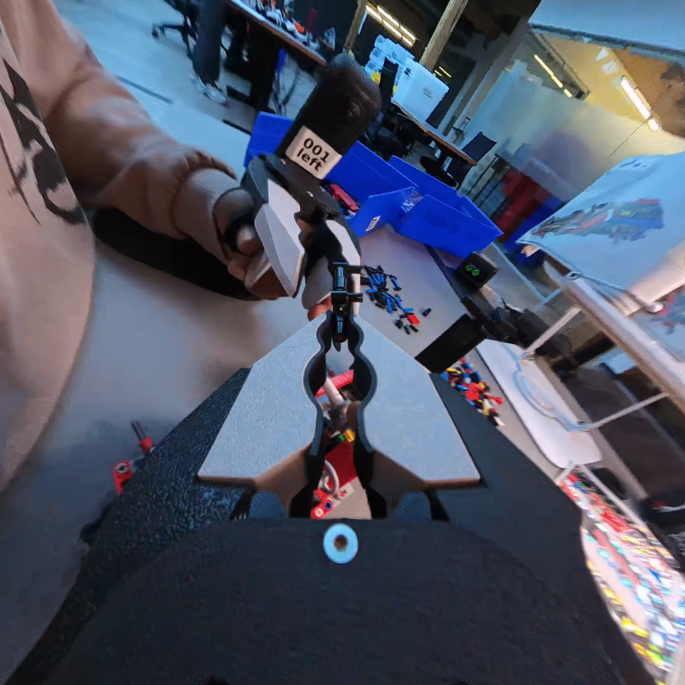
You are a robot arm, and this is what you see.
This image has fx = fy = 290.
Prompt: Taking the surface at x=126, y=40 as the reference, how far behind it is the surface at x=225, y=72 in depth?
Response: The depth of the surface at x=225, y=72 exceeds that of the surface at x=126, y=40 by 2.5 feet.

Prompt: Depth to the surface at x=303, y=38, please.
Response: The distance between the lens and the surface at x=303, y=38 is 7.6 feet.

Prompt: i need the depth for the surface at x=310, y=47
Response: The surface at x=310, y=47 sits 7.6 feet from the camera.

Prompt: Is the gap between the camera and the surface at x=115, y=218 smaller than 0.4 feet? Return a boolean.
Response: false

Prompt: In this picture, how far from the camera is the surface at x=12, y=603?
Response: The estimated depth of the surface at x=12, y=603 from the camera is 0.4 feet.

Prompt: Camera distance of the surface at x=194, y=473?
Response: The surface at x=194, y=473 is at a depth of 0.2 feet.

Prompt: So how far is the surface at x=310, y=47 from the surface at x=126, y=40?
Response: Measured in 3D, the distance from the surface at x=310, y=47 to the surface at x=126, y=40 is 6.1 feet.

